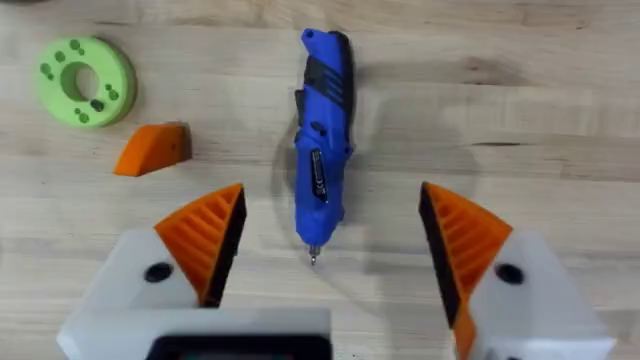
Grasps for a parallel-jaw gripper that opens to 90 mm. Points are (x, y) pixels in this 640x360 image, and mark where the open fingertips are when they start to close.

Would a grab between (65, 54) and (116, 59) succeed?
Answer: No

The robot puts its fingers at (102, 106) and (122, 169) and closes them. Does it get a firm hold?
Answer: No

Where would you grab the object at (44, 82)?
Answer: [[68, 36], [73, 128]]

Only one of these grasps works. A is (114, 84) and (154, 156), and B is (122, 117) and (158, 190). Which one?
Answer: B

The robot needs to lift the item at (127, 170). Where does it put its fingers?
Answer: [[126, 116], [165, 187]]

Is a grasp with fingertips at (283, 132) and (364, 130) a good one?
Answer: Yes

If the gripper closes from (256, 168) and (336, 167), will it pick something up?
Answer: No

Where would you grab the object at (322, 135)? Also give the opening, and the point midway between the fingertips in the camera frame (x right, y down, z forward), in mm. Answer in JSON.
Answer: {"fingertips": [[285, 140], [363, 140]], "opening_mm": 77, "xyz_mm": [0, -34, 362]}

